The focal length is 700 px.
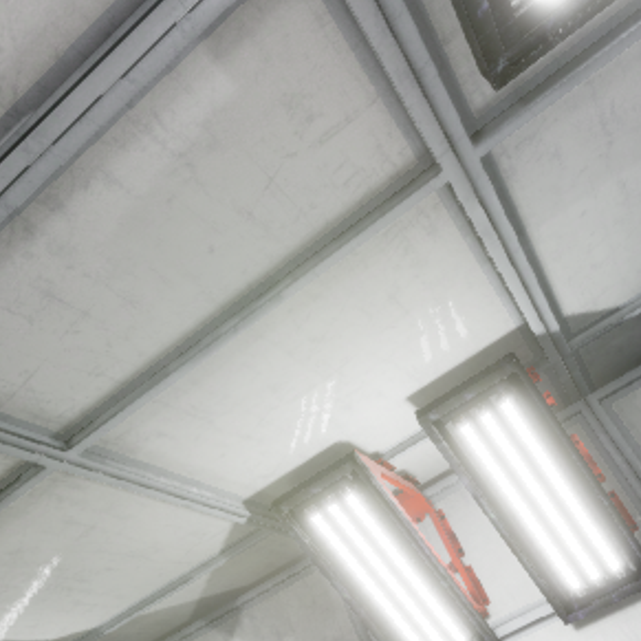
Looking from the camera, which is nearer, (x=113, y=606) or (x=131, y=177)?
(x=131, y=177)

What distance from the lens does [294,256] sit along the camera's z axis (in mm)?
2677

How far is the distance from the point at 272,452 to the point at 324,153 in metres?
1.86

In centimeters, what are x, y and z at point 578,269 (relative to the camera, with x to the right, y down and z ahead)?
(121, -21, 353)

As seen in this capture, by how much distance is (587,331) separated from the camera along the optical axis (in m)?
4.05

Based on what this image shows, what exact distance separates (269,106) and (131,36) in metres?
0.48

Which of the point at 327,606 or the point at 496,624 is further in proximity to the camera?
the point at 327,606

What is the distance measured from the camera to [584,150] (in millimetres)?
2893

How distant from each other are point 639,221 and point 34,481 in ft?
9.73

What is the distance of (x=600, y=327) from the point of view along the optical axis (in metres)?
4.02

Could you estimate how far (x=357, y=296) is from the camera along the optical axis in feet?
9.87

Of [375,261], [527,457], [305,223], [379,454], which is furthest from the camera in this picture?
[379,454]

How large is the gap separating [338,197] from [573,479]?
2244 mm

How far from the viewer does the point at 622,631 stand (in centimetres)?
401

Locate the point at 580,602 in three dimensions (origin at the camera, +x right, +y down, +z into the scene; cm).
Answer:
(152, 166, 400)

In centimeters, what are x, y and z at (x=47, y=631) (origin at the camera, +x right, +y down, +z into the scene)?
(-188, 214, 444)

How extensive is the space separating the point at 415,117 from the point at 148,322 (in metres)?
1.15

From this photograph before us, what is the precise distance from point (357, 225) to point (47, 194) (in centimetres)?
109

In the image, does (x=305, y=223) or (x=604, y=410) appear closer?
(x=305, y=223)

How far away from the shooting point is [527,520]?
12.8 ft

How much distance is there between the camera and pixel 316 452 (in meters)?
3.94

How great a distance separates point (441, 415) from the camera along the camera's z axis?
149 inches

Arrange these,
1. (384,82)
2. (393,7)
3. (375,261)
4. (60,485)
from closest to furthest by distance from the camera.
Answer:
(393,7), (384,82), (375,261), (60,485)
